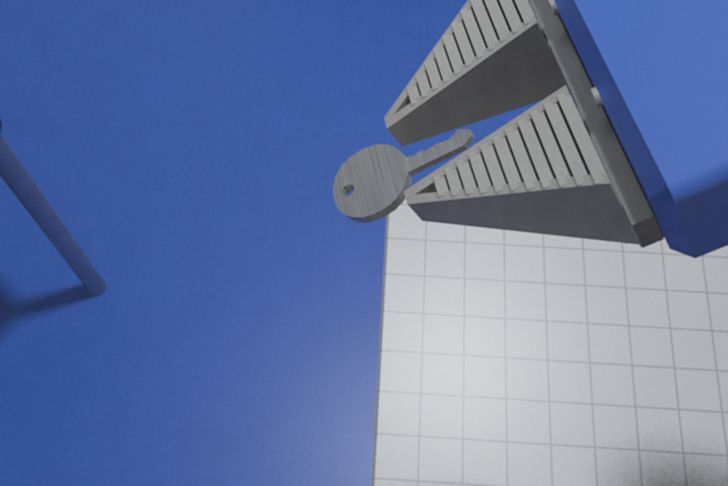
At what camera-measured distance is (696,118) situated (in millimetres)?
179

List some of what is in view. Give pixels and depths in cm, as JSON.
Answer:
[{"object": "key", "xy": [387, 176], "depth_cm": 23.3}]

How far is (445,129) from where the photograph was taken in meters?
0.241

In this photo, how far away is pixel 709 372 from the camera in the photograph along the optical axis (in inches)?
21.07

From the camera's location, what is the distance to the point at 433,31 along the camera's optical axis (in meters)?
1.533

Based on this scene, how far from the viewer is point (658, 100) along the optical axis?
7.29 inches

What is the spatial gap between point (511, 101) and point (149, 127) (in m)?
1.282

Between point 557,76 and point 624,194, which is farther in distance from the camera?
point 557,76

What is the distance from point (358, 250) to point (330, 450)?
321 millimetres

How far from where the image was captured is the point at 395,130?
238 millimetres

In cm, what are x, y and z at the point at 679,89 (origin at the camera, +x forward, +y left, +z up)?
(18.4, -7.0, 3.4)

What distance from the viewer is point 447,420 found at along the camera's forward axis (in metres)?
0.521

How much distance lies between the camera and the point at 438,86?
22.9cm

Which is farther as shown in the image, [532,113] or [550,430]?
[550,430]

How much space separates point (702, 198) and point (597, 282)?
0.398 m

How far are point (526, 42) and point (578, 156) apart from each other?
0.044 m

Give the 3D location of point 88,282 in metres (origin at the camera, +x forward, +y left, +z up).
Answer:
(1.252, 0.415, -0.059)

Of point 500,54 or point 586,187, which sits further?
point 500,54
